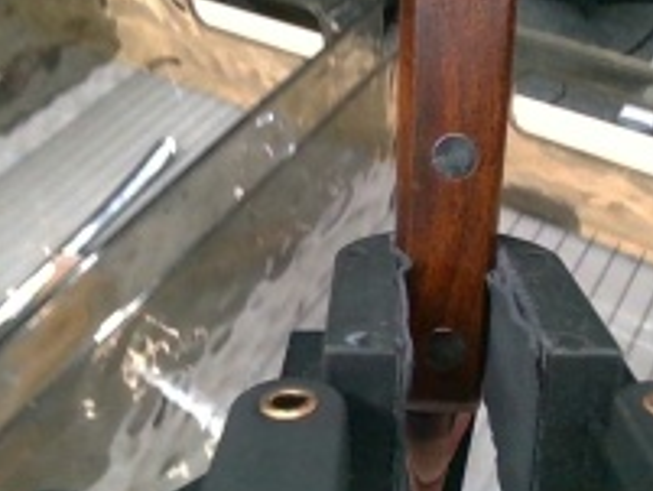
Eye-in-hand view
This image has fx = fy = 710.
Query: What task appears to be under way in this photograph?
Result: Gripping a wooden-handled utensil
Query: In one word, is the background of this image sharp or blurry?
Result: Blurry
Query: Distance of the spot at pixel (462, 92) from the lens?
Result: around 85 mm
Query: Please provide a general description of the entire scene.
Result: A dark gripper holds an object with a reddish-brown wooden handle fastened by round metal rivets. Behind it is a shiny, transparent surface with bright reflections, and a long, shiny, silvery object lies to the left. Ridged grey surfaces and brownish areas with pale strips are visible in the background.
Query: Looking at this photo, is the point at (303, 447) farther from the camera than the point at (1, 486)? Reply YES or NO.
Result: NO
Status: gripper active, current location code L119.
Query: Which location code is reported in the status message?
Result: The reported location code is L119.
Query: Need depth of the point at (579, 14) from the camera.
Result: around 1563 mm
Query: Going by depth from the camera, is the point at (547, 21) the nearer one relative to the point at (475, 186)? Reply YES or NO.
Result: NO
